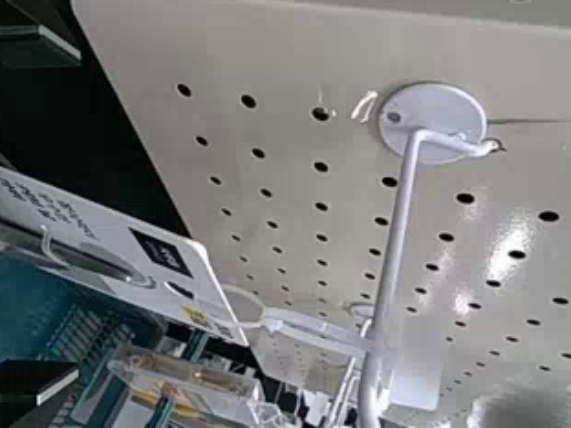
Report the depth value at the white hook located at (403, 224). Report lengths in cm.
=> The depth is 11.1 centimeters.
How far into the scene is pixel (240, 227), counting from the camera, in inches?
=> Depth: 9.5 inches.
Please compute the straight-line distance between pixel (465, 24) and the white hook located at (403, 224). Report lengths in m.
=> About 0.055 meters, straight-line.
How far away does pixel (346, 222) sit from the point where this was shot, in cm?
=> It's roughly 19.6 centimeters from the lens.
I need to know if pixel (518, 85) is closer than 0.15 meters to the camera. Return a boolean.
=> true
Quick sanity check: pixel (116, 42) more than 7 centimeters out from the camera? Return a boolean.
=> true
